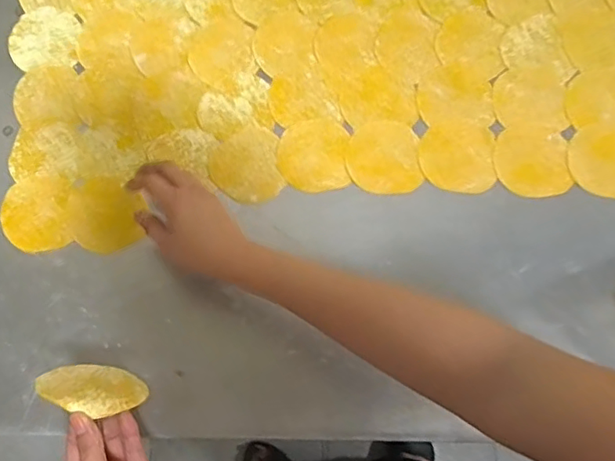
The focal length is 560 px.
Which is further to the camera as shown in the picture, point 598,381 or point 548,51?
point 548,51

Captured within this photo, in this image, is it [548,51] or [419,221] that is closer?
[419,221]

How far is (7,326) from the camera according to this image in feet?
1.713

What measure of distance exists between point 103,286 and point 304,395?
0.757ft

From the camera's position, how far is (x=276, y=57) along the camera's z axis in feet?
2.096

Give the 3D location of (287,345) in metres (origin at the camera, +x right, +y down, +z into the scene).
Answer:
(-0.023, 0.117, 0.568)

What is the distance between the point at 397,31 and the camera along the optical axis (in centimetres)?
67.0

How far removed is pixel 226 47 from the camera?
2.090 ft

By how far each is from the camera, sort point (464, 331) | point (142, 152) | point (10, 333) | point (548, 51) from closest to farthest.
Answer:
point (464, 331)
point (10, 333)
point (142, 152)
point (548, 51)

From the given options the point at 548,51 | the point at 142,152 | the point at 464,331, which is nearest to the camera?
the point at 464,331

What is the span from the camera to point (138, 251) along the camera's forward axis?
0.557m

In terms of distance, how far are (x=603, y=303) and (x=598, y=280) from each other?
0.024m

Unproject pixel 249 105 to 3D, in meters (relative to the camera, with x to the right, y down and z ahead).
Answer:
(-0.067, -0.137, 0.622)

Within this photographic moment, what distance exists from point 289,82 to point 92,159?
0.233 meters

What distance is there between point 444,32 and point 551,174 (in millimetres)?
195

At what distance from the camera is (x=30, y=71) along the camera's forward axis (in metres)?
0.592

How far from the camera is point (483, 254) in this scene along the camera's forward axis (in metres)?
0.610

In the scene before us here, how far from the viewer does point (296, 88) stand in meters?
0.634

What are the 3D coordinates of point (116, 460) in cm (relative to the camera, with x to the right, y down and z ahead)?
(-15.4, 18.4, 42.2)

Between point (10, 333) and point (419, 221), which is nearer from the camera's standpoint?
point (10, 333)

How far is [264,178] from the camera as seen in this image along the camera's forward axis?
60.0 cm

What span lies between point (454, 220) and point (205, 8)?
364 millimetres

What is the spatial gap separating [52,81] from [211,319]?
1.046 feet
